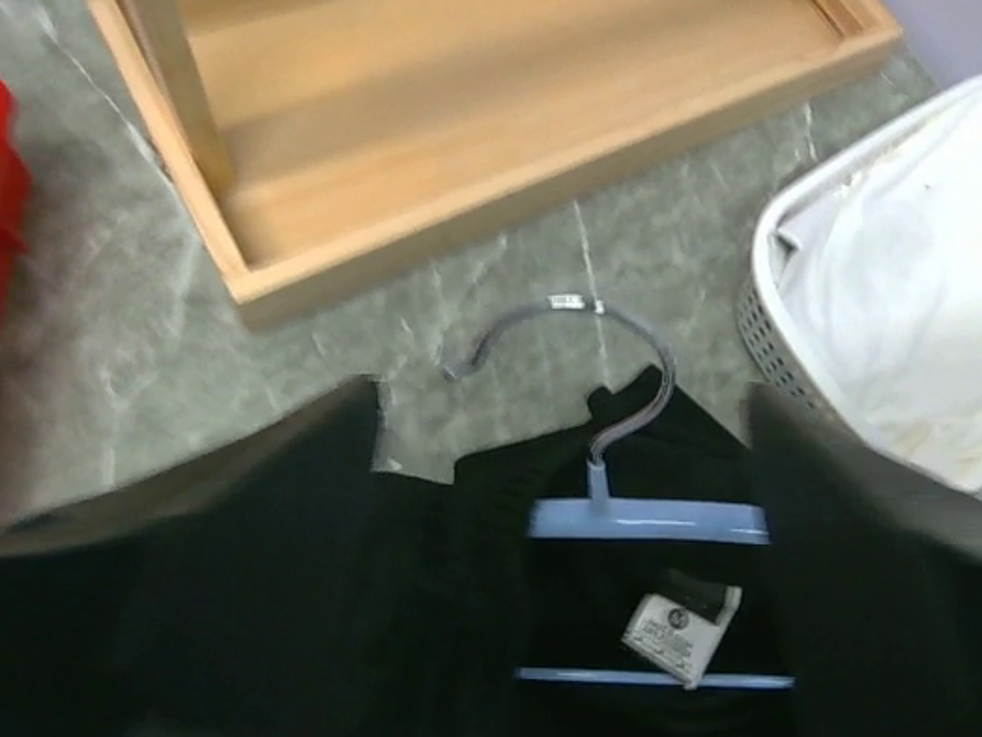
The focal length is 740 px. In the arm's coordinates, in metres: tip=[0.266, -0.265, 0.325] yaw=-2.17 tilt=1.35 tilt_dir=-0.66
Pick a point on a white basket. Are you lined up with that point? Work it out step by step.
White basket: at (769, 332)
Spot straight below the gripper: (437, 569)
Offset right in the image ~ 0.189 m
Offset up in the image ~ 0.146 m
Image right, in the arm's axes = (cos(yaw), sin(yaw)) = (cos(-2.17), sin(-2.17)) = (-0.564, -0.826)
Image up, in the arm's axes = (-sin(yaw), cos(yaw)) = (0.826, -0.564)
Move = offset right * image right + offset up * image up = 0.189 * (-0.564, -0.826) + 0.146 * (0.826, -0.564) = (0.014, -0.238) m
Target = tip + move = (0.266, -0.265) + (0.014, -0.238) = (0.280, -0.503) m
Length of the move = sqrt(0.014**2 + (-0.238)**2) = 0.238 m
Lined up (within 0.02 m)? 0.238 >= 0.02, so no
